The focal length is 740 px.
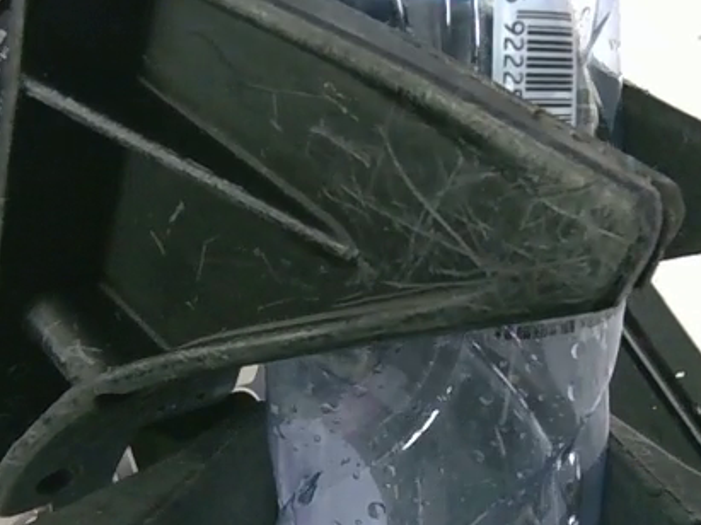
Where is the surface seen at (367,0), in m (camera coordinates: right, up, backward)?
(0.003, 0.035, -0.102)

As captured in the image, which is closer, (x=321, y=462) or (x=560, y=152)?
(x=560, y=152)

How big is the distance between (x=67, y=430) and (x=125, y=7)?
2.48 inches

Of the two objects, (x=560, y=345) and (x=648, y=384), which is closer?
(x=560, y=345)

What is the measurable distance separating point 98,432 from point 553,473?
0.074 metres

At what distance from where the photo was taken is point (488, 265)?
7.7 cm

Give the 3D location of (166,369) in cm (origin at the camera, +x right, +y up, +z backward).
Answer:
(-2.5, -1.5, -10.4)

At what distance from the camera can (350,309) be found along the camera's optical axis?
0.091 m

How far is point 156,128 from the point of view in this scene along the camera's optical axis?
0.102 meters

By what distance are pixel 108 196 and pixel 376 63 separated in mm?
53

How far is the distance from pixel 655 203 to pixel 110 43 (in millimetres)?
72

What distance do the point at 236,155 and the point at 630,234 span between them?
0.052m

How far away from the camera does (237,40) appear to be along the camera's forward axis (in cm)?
9.2

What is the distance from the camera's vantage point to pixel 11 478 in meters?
0.125

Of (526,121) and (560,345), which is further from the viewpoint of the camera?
(560,345)

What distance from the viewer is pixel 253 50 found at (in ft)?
0.298

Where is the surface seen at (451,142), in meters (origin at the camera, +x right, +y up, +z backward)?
(0.011, 0.012, -0.077)

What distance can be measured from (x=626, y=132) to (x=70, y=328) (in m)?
0.092

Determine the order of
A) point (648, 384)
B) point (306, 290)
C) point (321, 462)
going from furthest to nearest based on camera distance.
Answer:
point (648, 384)
point (321, 462)
point (306, 290)

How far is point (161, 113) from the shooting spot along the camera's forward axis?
103mm

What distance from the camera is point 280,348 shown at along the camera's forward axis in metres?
0.096

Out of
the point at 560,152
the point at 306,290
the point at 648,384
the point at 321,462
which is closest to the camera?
the point at 560,152

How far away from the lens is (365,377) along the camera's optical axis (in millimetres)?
109
